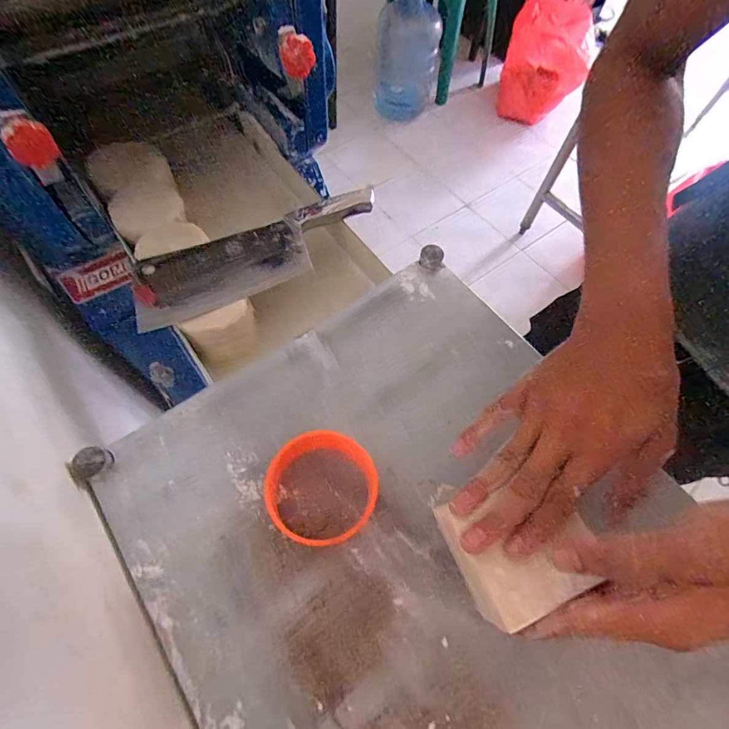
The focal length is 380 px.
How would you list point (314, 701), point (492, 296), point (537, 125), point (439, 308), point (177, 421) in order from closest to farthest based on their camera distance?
point (314, 701)
point (177, 421)
point (439, 308)
point (492, 296)
point (537, 125)

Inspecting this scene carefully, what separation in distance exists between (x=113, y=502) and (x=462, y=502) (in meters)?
0.263

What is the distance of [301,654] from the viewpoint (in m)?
0.265

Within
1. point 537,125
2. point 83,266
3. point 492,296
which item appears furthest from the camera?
point 537,125

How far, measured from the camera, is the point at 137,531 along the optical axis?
290mm

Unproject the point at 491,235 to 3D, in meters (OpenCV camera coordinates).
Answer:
(0.489, -0.496, 1.473)

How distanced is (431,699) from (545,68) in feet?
7.305

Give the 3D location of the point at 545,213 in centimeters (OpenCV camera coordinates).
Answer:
(68.3, -56.9, 144.9)

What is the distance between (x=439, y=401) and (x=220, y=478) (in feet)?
0.665

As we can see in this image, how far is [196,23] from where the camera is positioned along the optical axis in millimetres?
373

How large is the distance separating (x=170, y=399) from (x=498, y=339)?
554mm

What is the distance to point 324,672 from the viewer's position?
0.262 meters

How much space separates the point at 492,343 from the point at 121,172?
470 mm

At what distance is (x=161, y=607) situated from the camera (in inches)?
10.56

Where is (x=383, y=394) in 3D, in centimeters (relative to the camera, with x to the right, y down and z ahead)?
(1.8, 2.9, 36.4)

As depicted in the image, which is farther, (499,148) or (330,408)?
(499,148)

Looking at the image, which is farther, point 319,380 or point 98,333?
point 98,333

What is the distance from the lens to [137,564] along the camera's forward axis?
28.0 centimetres

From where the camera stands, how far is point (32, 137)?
31.2 centimetres

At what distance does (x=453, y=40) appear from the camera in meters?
1.659

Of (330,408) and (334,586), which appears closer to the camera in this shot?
(334,586)

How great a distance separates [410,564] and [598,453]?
0.158 meters

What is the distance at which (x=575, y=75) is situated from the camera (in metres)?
1.677
